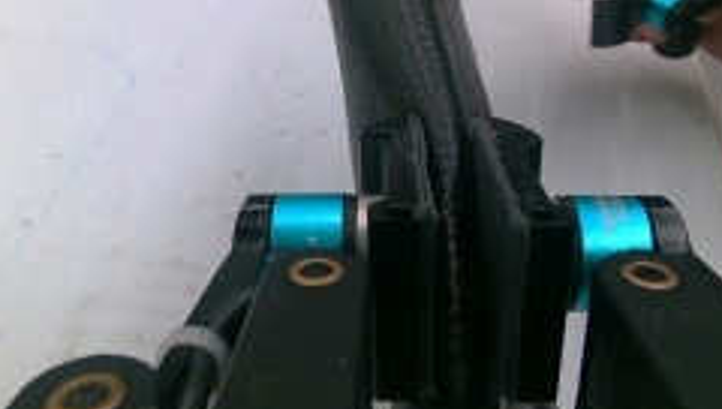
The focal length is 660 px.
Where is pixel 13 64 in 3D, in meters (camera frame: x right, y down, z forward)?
(-0.172, -0.070, 0.326)

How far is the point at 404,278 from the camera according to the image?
0.279 feet

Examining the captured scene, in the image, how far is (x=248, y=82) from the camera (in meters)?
0.33

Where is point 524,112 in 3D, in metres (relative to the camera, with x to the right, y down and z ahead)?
(0.086, -0.048, 0.338)

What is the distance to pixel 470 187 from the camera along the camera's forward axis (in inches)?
3.93

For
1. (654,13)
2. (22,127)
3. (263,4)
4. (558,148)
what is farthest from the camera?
(263,4)

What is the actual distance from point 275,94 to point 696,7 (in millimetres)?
193

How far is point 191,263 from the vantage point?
0.26 meters

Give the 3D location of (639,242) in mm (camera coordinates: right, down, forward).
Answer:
(35, 5, 82)

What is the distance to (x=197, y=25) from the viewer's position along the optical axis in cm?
36.2

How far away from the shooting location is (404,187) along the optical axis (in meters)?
0.09

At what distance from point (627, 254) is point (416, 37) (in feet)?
0.19

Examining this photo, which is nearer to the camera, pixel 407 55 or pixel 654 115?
pixel 407 55

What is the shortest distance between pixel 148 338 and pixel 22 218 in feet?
0.26

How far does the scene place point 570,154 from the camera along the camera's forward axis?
31.9 cm

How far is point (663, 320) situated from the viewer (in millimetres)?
66

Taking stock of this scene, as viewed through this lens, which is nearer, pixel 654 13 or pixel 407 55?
pixel 407 55

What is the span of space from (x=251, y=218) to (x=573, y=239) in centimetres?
4.3

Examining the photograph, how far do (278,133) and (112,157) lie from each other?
74 millimetres

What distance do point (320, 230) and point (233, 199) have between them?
0.649 ft

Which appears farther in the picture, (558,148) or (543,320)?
(558,148)

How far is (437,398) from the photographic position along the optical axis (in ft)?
0.30

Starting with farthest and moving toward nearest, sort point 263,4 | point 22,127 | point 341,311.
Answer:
1. point 263,4
2. point 22,127
3. point 341,311
